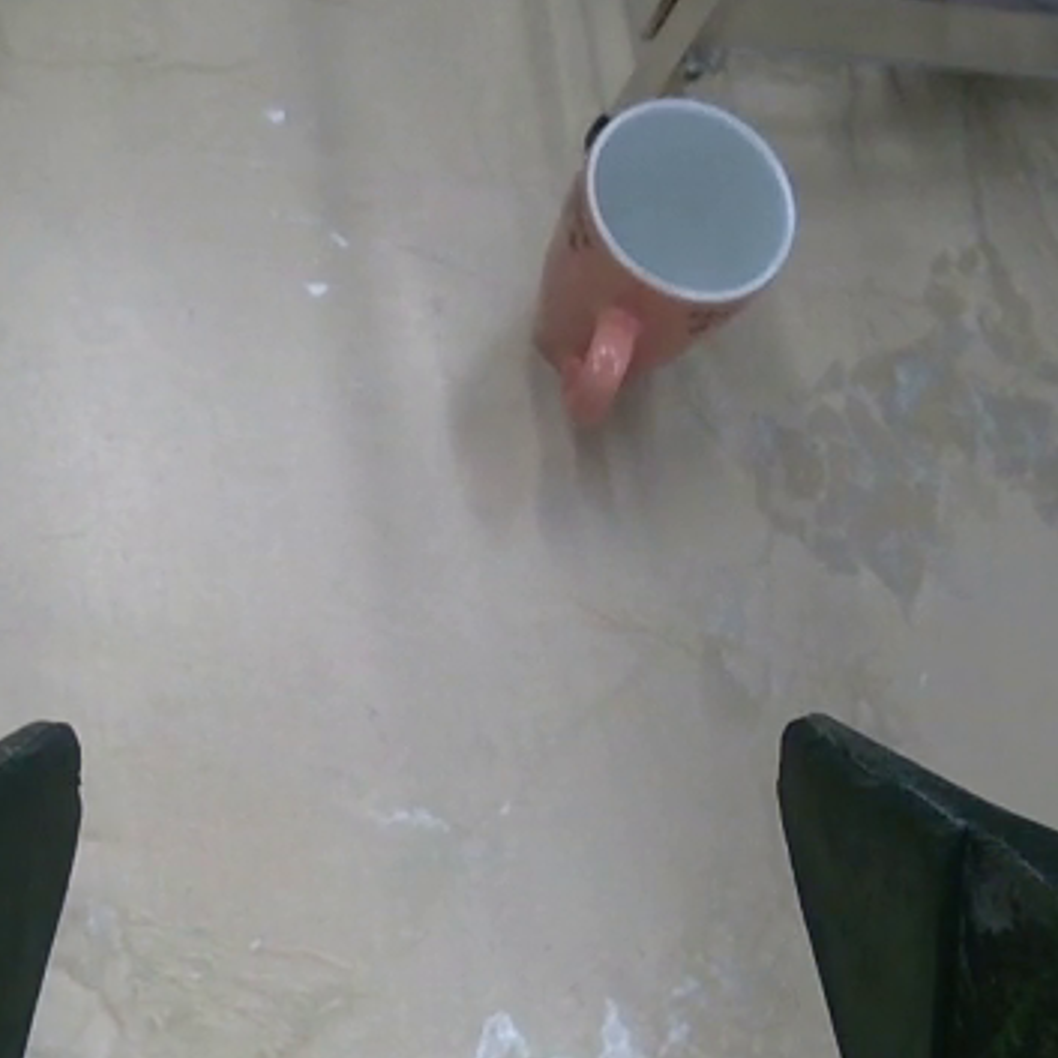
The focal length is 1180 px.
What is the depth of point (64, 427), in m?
0.385
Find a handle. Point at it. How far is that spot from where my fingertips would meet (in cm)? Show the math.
Where the fingertips would meet: at (427, 743), depth ≈ 15.0 cm
Handle: at (591, 379), depth ≈ 35.8 cm
Forward = object depth - fingertip depth = 35.8 - 15.0 = 20.8 cm
Right of the fingertips ≈ 4.8 cm
Down from the fingertips ≈ -8.8 cm
Total distance = √(forward² + right² + down²) = √(20.8² + 4.8² + (-8.8)²) = 23.1 cm
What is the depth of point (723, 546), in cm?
43.0
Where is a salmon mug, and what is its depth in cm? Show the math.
Position in the image: (678, 211)
Edges: (538, 323), (766, 142)
Size in the image = √((766 - 538)² + (323 - 142)²) = 291 px
Real size ≈ 9.2 cm
Depth = focal length · real size / size in the image = 1180 · 9.2 / 291 = 37.3 cm
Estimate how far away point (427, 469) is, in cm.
41.1
